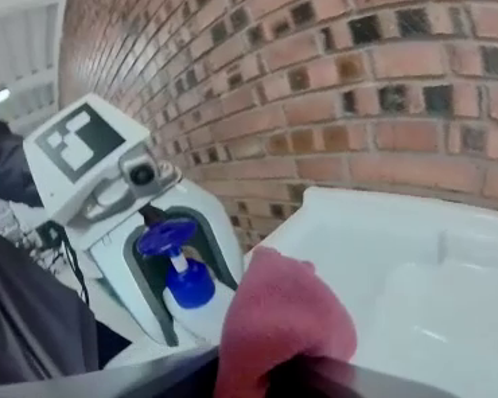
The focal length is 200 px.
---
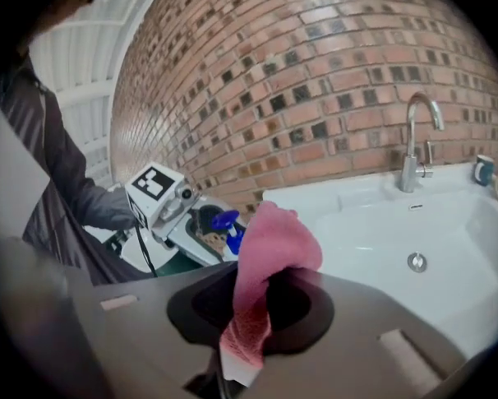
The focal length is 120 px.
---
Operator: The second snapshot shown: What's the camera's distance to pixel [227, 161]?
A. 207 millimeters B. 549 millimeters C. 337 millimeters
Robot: B.
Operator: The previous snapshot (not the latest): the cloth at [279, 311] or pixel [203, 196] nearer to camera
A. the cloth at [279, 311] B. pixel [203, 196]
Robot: A.
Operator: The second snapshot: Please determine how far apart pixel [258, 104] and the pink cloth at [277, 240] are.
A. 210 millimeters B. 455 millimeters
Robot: B.
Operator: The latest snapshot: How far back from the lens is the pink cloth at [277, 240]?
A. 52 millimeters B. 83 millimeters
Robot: B.
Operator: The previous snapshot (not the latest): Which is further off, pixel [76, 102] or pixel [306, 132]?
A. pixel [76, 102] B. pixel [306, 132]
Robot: B.
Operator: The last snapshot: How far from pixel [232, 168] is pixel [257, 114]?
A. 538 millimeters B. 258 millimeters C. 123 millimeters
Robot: B.
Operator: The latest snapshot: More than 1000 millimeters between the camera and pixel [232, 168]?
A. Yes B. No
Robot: B.
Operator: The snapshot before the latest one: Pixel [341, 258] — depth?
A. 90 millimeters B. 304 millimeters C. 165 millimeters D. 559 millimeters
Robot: B.
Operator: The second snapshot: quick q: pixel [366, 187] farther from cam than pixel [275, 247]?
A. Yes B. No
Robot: A.
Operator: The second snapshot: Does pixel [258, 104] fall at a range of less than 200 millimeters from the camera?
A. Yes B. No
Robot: B.
